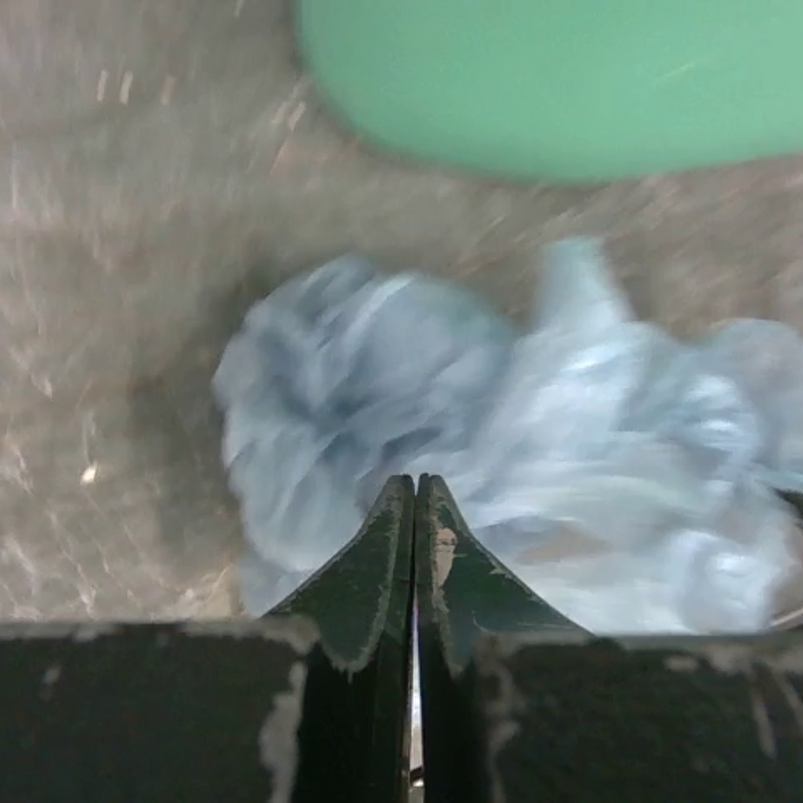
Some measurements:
### Can you tell how far the bin at (x=708, y=86) is from the camera?
It's 17.4 centimeters away.

### Can you tell me the distance from the gripper's fingers to the bag at (x=576, y=404)?
9.0 centimeters.

### How far do the fingertips need to slide left or right to match up with the bin at (x=708, y=86)?
I'd say 7.1 centimeters to the right.

